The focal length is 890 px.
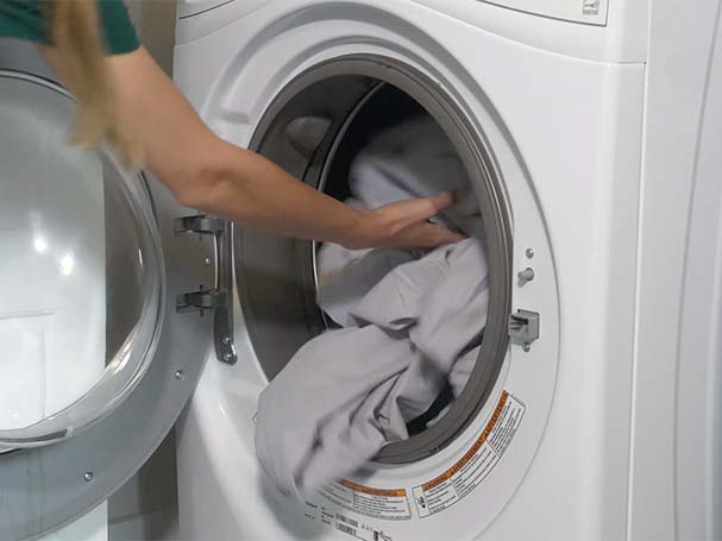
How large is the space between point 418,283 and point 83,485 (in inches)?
18.8

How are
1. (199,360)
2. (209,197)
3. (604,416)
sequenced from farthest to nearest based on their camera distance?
(199,360), (209,197), (604,416)

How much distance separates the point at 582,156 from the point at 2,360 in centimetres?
68

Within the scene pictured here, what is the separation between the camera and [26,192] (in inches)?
40.7

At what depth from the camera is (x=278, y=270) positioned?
3.98ft

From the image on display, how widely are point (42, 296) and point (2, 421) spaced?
0.15 metres

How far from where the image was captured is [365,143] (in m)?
1.22

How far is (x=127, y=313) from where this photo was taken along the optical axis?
1.09 metres

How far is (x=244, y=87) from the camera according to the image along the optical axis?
1.10m

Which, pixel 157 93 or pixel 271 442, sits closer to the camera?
pixel 157 93

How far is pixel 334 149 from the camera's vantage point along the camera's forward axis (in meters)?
1.22

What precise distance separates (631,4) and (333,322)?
24.8 inches

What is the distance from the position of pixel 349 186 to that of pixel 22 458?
0.55 metres

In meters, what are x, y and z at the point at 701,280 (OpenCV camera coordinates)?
(0.32, 0.01, 0.85)

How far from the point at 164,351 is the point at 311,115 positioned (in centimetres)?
35

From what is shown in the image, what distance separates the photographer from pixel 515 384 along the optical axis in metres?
0.84

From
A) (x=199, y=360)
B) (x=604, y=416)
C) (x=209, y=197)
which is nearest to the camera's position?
(x=604, y=416)

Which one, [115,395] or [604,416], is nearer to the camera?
[604,416]

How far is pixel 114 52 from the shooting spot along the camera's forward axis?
81 centimetres

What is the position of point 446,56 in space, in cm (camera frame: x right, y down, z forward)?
(8, -21, 86)

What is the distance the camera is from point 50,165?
3.43ft

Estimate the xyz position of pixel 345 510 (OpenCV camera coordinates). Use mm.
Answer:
(-18, 277, 1027)

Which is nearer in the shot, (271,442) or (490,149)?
(490,149)
